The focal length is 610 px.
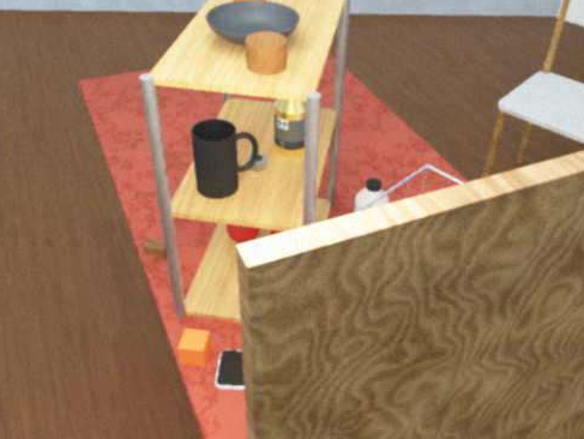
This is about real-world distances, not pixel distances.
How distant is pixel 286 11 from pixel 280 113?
169 mm

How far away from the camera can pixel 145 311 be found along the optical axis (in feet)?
6.984

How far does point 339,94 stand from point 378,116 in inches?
19.72

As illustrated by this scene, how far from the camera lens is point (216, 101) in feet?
5.579

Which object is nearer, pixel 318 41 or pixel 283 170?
pixel 318 41

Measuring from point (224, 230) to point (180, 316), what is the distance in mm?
232

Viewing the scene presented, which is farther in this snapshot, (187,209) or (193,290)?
(193,290)

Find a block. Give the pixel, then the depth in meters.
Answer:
[194,347], 1.001 meters

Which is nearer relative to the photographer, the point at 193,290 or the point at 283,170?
the point at 283,170

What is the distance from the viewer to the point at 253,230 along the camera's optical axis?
1.207m

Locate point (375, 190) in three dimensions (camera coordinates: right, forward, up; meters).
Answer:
(0.163, 1.188, 0.058)

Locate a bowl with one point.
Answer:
[251, 19]

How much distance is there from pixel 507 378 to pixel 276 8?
63.7 centimetres

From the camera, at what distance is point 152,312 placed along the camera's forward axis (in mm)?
2125

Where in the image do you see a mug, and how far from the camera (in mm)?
[218, 157], 931 mm

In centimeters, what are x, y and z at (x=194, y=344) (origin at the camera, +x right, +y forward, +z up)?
(-15.7, 100.4, -20.2)

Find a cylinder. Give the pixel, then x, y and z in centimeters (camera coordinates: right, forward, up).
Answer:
[266, 53], at (-3.3, 80.1, 21.8)

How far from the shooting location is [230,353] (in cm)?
103.3

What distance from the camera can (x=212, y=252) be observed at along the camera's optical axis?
3.995 ft

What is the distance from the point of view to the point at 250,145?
3.613 ft

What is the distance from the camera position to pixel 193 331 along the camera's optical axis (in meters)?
1.025
